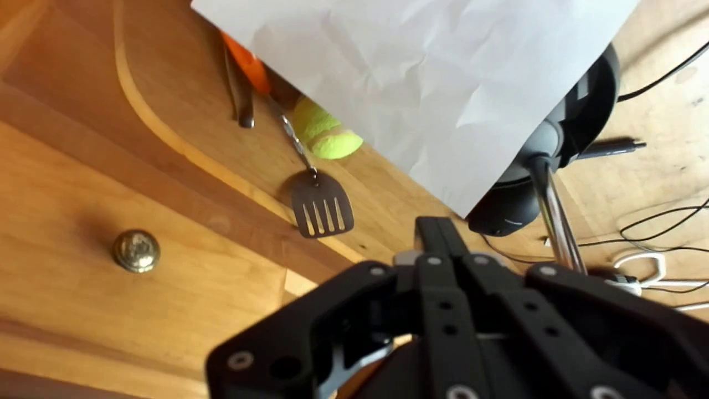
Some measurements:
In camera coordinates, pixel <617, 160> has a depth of 40.5 cm.
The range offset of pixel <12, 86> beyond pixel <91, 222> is 14.1 cm.
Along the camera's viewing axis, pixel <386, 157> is 24.3 cm out.
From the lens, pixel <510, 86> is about 24.3 cm away.
